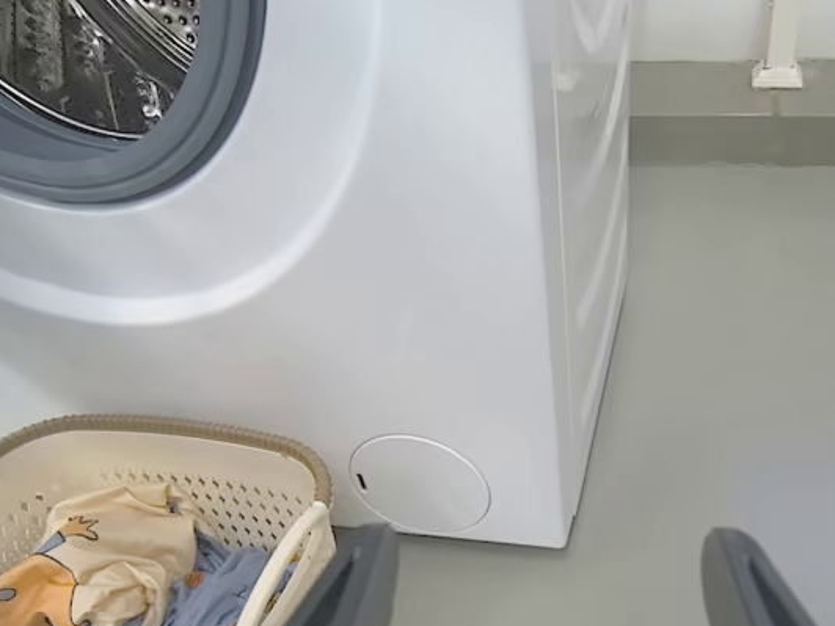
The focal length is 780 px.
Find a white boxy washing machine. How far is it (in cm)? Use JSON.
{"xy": [250, 76], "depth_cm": 39.7}
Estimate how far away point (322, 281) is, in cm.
45.2
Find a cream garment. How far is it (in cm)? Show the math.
Pixel: (118, 551)
Opposite edges: (47, 533), (161, 624)
Apparent size = √((161 − 47)² + (624 − 533)²) = 146 px
Physical size ≈ 9.6 cm
Distance from the camera = focal length × physical size / apparent size = 780 × 9.6 / 146 = 51.3 cm
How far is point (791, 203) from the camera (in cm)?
100.8
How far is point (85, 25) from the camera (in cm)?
58.2
